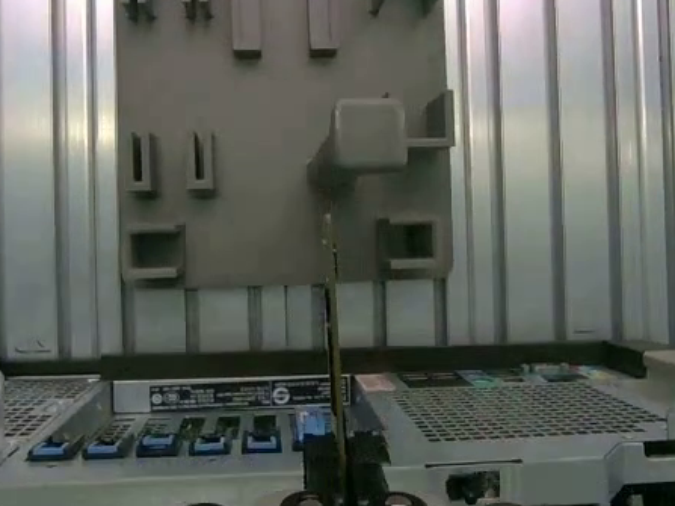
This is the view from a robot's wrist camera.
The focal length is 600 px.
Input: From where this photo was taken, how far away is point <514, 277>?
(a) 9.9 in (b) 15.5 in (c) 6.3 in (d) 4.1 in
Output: b
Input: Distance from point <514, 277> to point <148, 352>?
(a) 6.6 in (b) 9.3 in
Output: b
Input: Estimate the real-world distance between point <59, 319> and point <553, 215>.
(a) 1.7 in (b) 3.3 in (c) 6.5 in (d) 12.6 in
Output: d
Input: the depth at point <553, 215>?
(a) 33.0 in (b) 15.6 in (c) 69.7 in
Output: b
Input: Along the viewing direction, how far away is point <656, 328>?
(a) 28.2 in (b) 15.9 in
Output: b
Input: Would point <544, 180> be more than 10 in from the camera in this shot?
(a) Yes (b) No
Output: a
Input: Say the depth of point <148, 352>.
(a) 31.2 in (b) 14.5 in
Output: b
